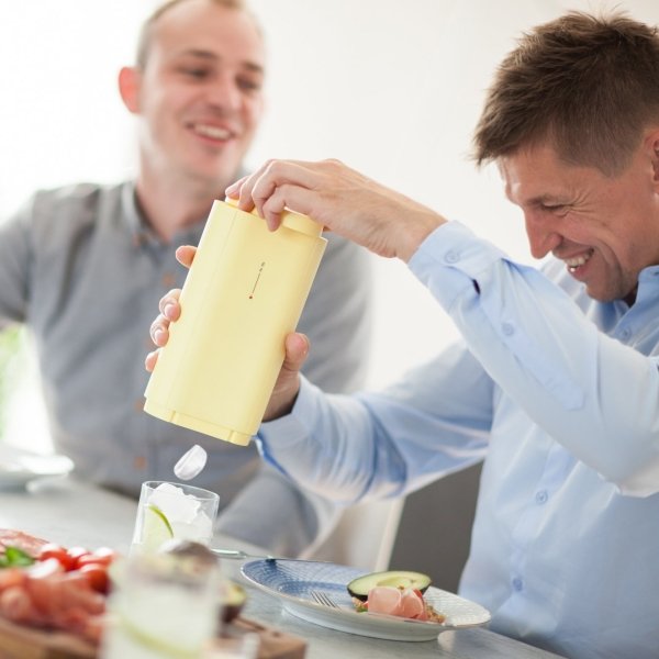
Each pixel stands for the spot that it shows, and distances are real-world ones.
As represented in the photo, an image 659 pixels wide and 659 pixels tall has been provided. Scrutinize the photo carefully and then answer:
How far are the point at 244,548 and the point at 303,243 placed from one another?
65 cm

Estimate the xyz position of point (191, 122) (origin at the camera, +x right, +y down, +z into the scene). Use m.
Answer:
(-0.32, -0.48, 2.50)

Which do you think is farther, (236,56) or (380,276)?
(380,276)

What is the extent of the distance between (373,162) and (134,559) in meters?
2.46

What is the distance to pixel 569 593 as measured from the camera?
1.51 metres

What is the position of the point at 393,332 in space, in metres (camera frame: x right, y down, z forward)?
(0.18, 0.01, 3.00)

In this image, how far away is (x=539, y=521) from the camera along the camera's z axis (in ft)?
5.16

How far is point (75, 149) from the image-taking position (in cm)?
373

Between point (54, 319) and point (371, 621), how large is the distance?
1561 millimetres

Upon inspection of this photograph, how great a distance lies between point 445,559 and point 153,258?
950 mm

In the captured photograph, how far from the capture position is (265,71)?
8.45 feet

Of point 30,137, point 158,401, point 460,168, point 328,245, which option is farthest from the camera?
point 30,137

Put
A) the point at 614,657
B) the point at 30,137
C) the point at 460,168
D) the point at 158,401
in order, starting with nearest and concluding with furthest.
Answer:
the point at 158,401, the point at 614,657, the point at 460,168, the point at 30,137

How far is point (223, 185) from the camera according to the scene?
253cm

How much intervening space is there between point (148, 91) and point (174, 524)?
162cm

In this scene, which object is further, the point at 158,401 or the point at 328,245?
the point at 328,245

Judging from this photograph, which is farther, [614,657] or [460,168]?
[460,168]

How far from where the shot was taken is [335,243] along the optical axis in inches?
97.8

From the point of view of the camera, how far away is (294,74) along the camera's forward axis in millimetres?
3174

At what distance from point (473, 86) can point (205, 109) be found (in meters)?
0.79

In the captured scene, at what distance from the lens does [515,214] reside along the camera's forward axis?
9.18 ft

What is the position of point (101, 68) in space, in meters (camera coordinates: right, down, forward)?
(-0.78, -0.89, 3.69)

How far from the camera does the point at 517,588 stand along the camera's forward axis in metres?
1.58
